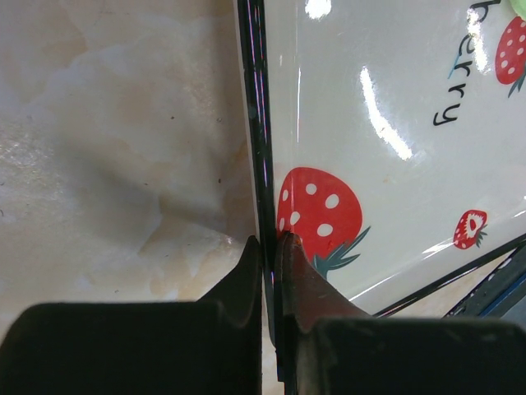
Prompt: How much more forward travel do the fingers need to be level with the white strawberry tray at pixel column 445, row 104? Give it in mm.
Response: 54

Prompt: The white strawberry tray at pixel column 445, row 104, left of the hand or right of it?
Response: right

